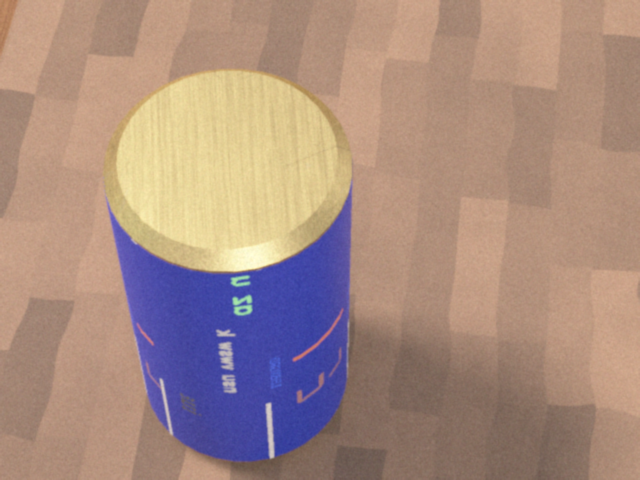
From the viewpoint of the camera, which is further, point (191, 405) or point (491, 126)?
point (491, 126)

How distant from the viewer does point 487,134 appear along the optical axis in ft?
1.851

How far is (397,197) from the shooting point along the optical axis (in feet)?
1.802

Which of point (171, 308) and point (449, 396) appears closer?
point (171, 308)

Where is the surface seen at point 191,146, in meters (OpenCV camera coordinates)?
(-0.034, -0.025, 0.410)

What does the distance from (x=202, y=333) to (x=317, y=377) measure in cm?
5.3

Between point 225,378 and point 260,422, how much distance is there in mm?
31

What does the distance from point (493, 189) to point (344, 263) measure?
13.3 centimetres

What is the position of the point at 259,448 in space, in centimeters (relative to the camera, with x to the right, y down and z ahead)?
(-1.9, 6.5, 48.2)

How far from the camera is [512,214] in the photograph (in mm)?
545

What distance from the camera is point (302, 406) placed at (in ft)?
1.540

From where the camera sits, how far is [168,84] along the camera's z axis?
0.424 metres

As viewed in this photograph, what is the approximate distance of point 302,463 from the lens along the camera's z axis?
1.620 feet

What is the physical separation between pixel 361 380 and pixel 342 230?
10.7 centimetres

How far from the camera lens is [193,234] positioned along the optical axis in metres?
0.395

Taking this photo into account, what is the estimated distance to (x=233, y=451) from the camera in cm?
48.3

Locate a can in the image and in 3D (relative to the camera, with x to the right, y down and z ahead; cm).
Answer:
(235, 258), at (-2.1, 0.5, 39.3)

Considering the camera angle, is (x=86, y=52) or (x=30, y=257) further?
(x=86, y=52)
